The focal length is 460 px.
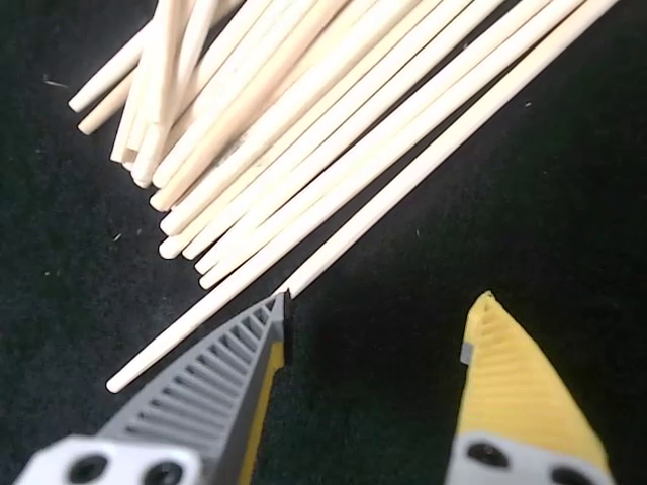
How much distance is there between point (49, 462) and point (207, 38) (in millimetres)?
117

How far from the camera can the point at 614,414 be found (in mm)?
131

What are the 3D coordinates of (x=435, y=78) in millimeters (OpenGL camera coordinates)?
(35, 45, -131)

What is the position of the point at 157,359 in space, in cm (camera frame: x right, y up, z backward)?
(-4.8, -3.8, -14.3)

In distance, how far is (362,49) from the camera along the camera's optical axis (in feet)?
0.43

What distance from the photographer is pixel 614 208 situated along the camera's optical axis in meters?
0.13

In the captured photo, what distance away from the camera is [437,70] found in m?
0.13

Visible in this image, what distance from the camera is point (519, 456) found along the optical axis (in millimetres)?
74

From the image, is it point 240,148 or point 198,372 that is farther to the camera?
point 240,148

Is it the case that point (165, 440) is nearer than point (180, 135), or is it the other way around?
point (165, 440)

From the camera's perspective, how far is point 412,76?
13.2cm

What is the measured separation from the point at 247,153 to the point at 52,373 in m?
0.10

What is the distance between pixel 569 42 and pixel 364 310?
0.10 m

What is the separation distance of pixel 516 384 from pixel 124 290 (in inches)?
4.56

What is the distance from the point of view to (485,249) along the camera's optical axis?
13.5 centimetres

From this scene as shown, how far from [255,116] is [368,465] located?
0.360 ft

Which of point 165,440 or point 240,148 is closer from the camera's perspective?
point 165,440

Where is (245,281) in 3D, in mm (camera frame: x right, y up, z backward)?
(-20, -13, -138)

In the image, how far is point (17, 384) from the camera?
0.504ft

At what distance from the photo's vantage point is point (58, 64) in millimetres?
150

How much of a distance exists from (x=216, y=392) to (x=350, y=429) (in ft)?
0.21
